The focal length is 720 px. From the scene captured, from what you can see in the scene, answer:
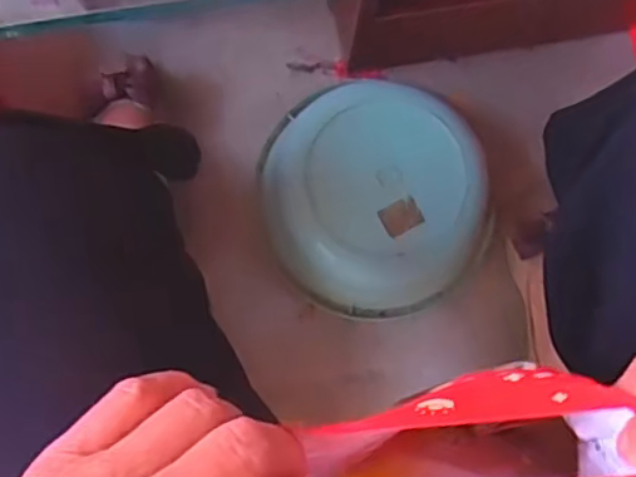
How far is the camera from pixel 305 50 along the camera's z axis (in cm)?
77.8

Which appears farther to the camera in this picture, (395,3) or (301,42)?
(301,42)

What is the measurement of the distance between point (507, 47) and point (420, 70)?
98 mm

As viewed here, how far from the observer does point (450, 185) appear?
677 mm

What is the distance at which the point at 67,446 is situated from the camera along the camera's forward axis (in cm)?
21.5

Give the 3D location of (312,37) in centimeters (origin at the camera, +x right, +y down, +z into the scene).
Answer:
(-0.6, -21.9, 77.9)

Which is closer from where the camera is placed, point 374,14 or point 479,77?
point 374,14

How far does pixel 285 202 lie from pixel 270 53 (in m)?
0.19

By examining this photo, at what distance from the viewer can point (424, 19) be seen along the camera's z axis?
711mm

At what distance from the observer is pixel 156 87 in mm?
721

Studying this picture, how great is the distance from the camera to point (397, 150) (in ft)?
2.18

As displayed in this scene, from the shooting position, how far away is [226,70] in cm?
77.3

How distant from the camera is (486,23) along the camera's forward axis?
74.6 cm

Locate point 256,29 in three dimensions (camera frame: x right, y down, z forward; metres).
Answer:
(-0.068, -0.230, 0.786)

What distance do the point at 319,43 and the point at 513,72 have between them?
215 mm

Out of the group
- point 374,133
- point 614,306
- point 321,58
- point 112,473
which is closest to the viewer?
point 112,473

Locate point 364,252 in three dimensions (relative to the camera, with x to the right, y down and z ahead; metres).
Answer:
(0.043, 0.013, 0.659)

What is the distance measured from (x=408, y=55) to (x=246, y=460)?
61.9 centimetres

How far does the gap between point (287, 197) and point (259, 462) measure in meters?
0.49

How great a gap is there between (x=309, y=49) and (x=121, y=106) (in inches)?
8.34

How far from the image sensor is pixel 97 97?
0.72 metres

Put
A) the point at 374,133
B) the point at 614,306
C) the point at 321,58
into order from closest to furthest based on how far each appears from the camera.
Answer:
the point at 614,306
the point at 374,133
the point at 321,58

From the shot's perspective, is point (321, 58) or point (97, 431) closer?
point (97, 431)
